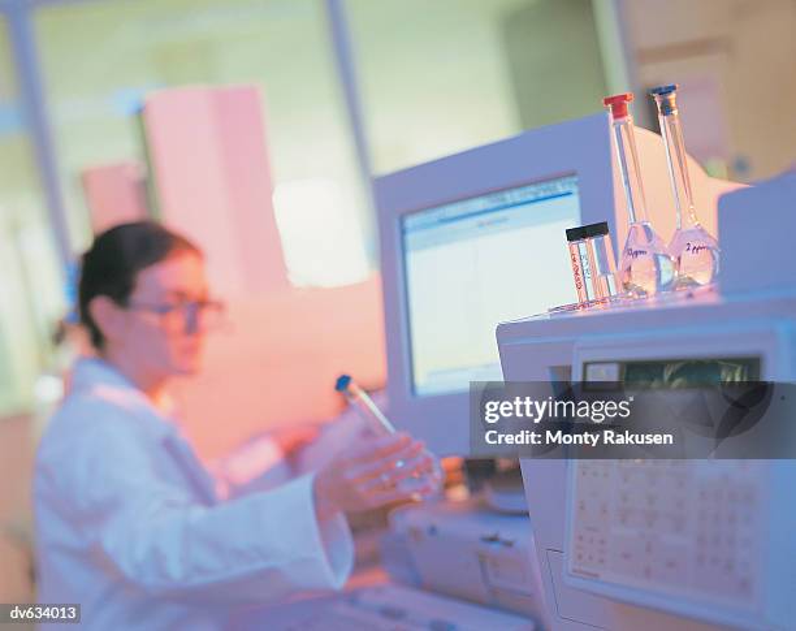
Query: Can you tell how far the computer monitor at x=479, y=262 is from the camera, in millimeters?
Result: 1797 mm.
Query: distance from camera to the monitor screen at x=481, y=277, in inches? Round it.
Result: 71 in.
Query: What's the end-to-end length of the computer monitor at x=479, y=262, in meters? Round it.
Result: 0.42 m.
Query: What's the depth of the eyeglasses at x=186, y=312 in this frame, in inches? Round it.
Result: 85 in.
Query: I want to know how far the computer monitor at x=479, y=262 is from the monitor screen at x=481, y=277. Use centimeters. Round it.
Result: 2 cm.
